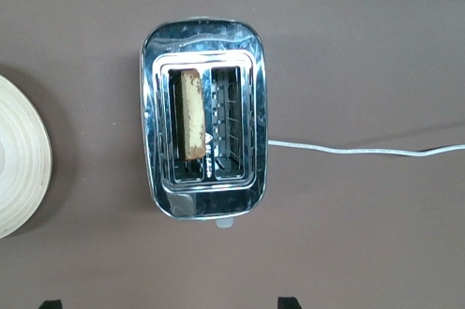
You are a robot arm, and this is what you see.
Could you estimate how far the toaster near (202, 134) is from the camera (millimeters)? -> 406 mm
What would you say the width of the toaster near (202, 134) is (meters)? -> 0.154 m
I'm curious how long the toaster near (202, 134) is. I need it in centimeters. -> 24.7 cm
